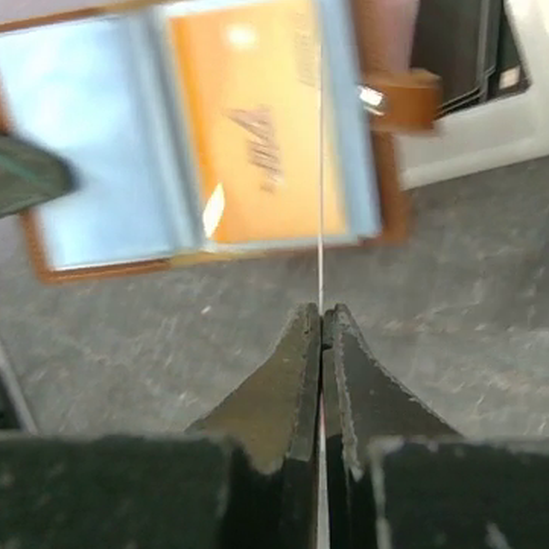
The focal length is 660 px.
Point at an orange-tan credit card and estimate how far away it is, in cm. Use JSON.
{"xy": [245, 49], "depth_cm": 22.5}
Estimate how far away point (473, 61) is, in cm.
36.2
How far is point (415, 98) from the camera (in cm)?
22.0
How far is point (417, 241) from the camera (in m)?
0.349
